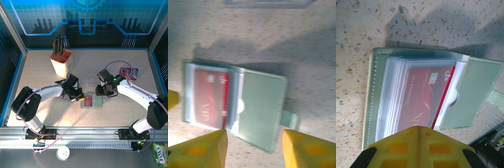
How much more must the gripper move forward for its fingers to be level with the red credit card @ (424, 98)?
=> Roughly 3.6 centimetres.
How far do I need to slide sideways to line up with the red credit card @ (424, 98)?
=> Right 0.4 centimetres.
